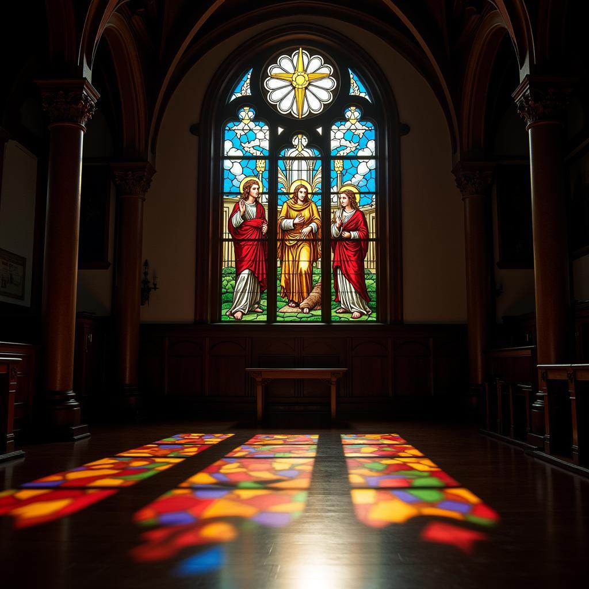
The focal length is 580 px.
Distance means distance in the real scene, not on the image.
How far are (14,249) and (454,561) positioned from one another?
28.8 feet

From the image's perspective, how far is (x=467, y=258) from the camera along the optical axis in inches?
397

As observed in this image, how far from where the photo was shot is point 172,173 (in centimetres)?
1098

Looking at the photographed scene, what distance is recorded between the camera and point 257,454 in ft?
19.5

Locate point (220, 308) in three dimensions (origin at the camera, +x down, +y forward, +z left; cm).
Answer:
(25, 1071, 137)

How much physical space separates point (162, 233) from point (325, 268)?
10.1ft

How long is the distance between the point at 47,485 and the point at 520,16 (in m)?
7.00

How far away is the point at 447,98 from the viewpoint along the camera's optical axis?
1056 cm

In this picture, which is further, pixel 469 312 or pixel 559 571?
pixel 469 312

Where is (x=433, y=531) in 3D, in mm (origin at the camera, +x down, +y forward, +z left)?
(1282, 3158, -754)

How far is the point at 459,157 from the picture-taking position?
409 inches

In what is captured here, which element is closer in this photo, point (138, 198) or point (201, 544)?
point (201, 544)

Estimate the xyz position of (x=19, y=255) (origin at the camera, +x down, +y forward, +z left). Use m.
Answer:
(-0.63, 9.55, 4.50)

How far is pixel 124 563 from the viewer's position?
2.65 meters

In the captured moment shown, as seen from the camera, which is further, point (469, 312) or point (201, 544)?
point (469, 312)

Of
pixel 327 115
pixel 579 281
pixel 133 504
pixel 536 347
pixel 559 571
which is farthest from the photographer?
pixel 327 115

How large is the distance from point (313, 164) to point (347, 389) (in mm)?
4299

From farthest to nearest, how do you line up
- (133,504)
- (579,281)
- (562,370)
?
(579,281), (562,370), (133,504)

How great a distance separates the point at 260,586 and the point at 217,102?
401 inches

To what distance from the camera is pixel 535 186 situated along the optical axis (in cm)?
654

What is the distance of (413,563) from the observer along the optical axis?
2641mm

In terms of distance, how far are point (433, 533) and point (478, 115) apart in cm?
855

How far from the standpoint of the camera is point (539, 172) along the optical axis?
6.52 m
